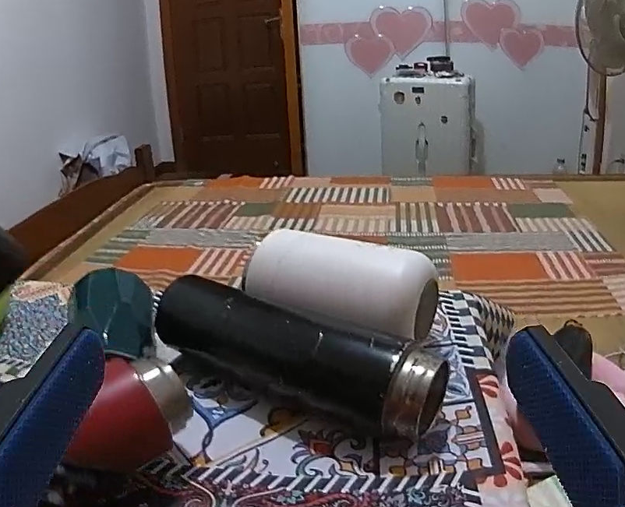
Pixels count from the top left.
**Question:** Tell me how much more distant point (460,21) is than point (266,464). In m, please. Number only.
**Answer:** 1.69

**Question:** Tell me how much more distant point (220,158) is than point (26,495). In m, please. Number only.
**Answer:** 2.95

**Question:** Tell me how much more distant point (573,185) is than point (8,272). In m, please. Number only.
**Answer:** 1.17

